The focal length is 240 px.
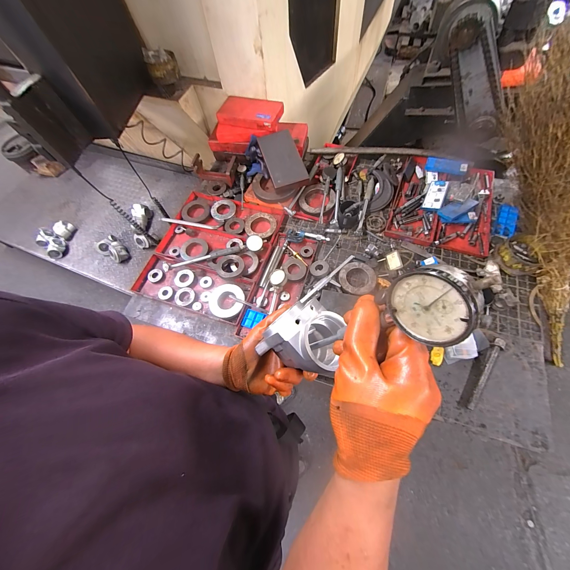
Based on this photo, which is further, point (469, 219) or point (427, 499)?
point (427, 499)

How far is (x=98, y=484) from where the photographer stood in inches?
7.30

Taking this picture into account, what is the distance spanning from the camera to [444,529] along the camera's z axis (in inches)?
46.87

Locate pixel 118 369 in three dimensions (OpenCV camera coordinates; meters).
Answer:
(-0.179, 0.091, 0.261)

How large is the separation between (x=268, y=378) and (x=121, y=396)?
18.0 centimetres

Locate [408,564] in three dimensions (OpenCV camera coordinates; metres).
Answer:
(0.622, 1.412, 1.231)

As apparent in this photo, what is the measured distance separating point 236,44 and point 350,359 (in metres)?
1.143

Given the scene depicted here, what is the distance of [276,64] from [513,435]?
1.368m

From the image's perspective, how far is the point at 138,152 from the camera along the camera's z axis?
164.0 centimetres

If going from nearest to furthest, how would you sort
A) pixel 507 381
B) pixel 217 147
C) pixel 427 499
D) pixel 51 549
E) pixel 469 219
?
pixel 51 549 → pixel 507 381 → pixel 469 219 → pixel 217 147 → pixel 427 499

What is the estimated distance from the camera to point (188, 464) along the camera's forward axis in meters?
0.263

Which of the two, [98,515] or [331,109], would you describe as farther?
[331,109]

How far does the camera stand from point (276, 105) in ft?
3.094

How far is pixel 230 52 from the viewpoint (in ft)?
2.918

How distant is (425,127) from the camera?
3.487 ft

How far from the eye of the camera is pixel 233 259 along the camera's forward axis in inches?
33.19

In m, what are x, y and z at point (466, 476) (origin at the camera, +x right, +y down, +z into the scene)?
(0.952, 1.008, 1.282)

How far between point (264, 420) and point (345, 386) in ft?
0.842

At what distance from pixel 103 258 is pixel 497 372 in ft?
6.802

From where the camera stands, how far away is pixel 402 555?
1.257 m

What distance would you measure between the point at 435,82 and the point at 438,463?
1750 millimetres

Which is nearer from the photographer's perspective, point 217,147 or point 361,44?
point 217,147

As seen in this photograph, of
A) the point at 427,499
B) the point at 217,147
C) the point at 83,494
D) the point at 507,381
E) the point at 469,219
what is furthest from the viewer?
the point at 427,499
